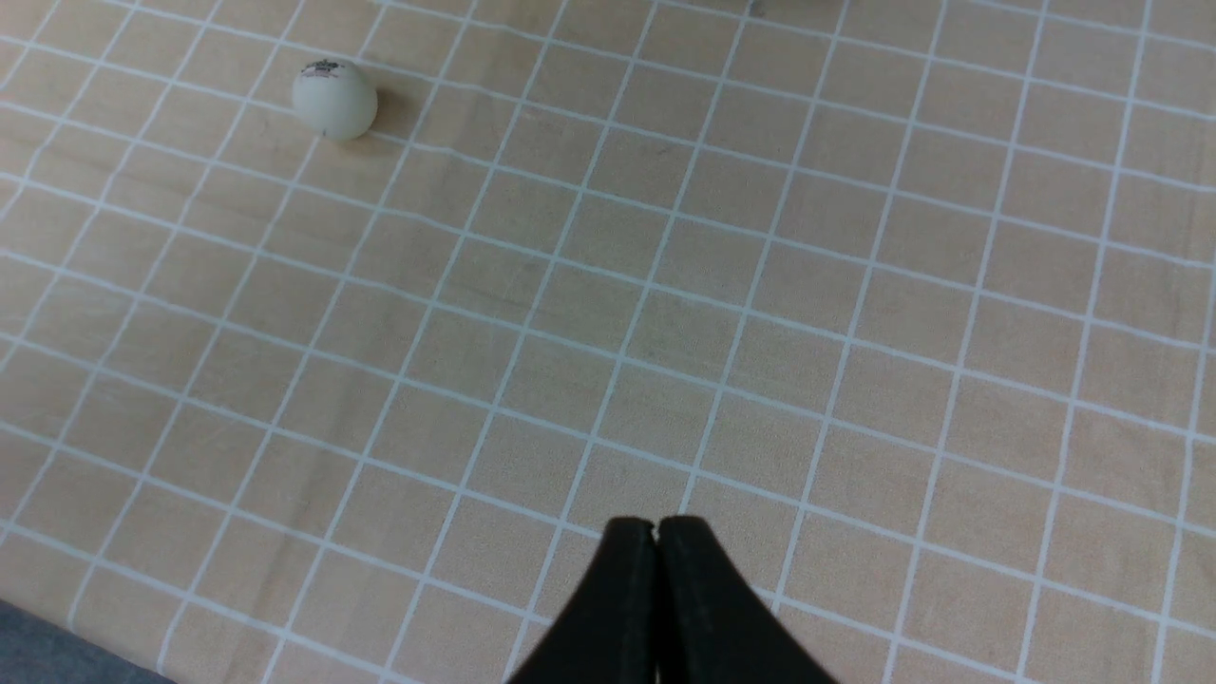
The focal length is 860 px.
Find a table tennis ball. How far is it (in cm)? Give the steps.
Pixel: (331, 91)
Edge pixels: (309, 125), (362, 72)
Span in the image = sqrt((362 - 309)**2 + (125 - 72)**2) = 75 px
True span ~ 3.7 cm
Distance from the camera = focal length * true span / span in the image = 860 * 3.7 / 75 = 42.4 cm
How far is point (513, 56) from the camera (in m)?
0.456
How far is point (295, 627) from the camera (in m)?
0.369
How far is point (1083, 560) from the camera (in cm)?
35.1
